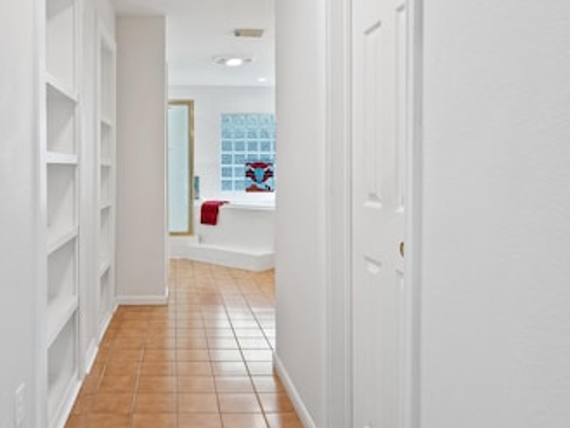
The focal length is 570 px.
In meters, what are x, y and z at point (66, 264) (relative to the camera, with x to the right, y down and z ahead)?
(-1.21, 0.28, 3.04)

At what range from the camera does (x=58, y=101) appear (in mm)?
2814

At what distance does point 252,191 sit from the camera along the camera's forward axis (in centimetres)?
930

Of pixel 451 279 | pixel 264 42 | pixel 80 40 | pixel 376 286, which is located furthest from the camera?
pixel 264 42

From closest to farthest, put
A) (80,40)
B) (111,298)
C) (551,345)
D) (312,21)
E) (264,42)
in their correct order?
(551,345)
(312,21)
(80,40)
(111,298)
(264,42)

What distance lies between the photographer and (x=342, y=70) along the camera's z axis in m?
2.22

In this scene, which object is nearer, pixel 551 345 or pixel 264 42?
pixel 551 345

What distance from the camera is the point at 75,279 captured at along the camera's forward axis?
301 centimetres

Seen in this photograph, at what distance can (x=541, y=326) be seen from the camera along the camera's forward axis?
3.30 feet

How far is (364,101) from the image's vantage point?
6.85ft

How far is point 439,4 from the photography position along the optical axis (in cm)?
130

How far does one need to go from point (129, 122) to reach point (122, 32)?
787 millimetres

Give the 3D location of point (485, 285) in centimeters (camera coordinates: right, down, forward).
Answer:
(36, 13, 116)

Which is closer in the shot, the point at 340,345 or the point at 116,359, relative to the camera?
the point at 340,345

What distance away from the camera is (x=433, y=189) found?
1.36 meters

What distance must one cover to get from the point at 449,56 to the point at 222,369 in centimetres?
259

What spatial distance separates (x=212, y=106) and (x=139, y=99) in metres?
4.40

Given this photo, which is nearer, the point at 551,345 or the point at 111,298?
the point at 551,345

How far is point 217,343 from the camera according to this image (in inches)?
155

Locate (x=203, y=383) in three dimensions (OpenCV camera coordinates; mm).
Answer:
(-457, 927, 3184)

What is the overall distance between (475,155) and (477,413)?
1.63ft

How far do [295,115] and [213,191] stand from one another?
6.58 meters

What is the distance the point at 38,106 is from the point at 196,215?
20.0 feet
